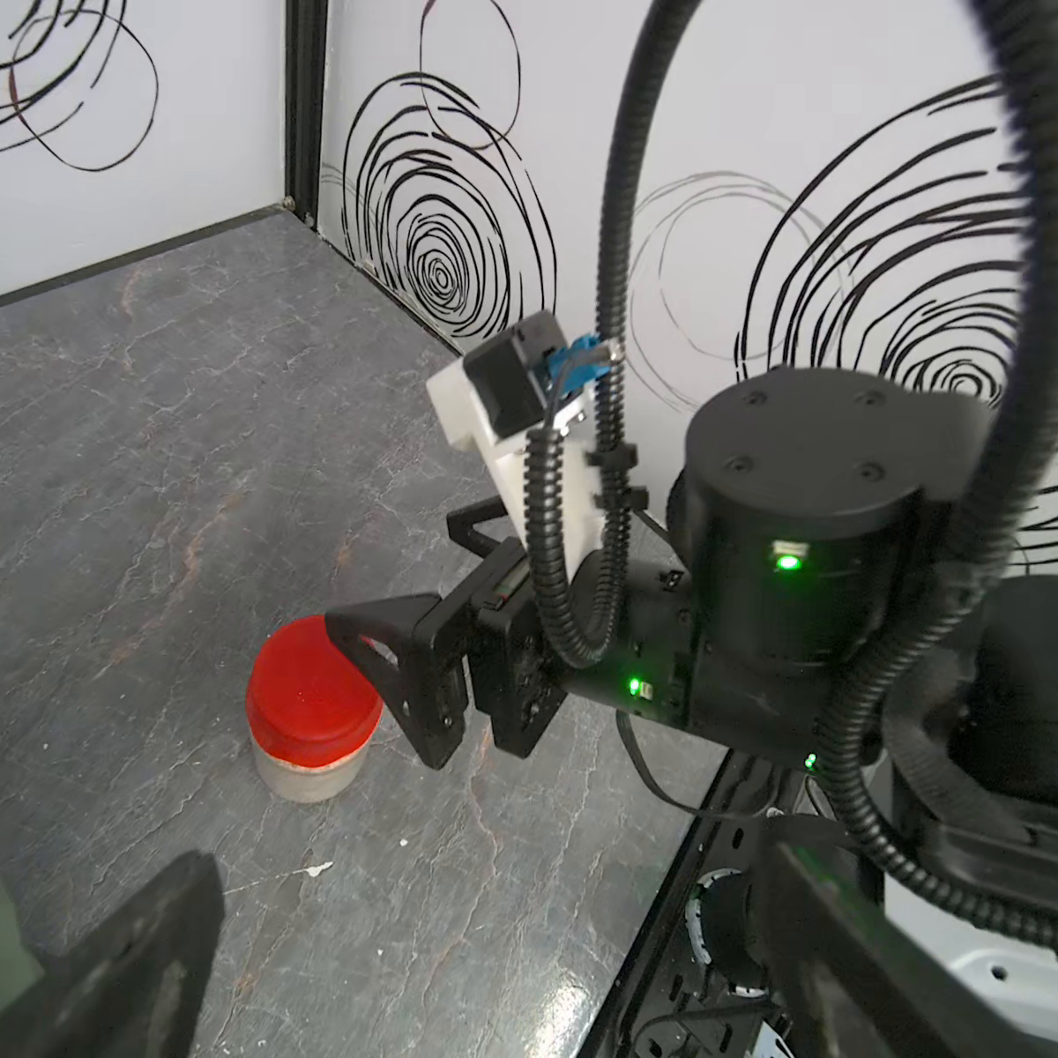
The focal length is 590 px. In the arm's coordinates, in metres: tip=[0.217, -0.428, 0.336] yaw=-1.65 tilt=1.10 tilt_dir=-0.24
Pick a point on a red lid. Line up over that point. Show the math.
Red lid: at (314, 703)
Spot straight below the gripper: (325, 944)
Offset right in the image ≈ -0.029 m
Offset up in the image ≈ 0.092 m
Image right, in the arm's axes = (cos(yaw), sin(yaw)) = (cos(-1.65), sin(-1.65)) = (-0.079, -0.997)
Image up, in the arm's axes = (-sin(yaw), cos(yaw)) = (0.997, -0.079)
Move = offset right * image right + offset up * image up = -0.029 * (-0.079, -0.997) + 0.092 * (0.997, -0.079) = (0.094, 0.022) m
New position = tip + move = (0.217, -0.428) + (0.094, 0.022) = (0.311, -0.406) m
Length of the move = sqrt(0.094^2 + 0.022^2) = 0.097 m
Already lined up (within 0.02 m)? 0.097 >= 0.02, so no
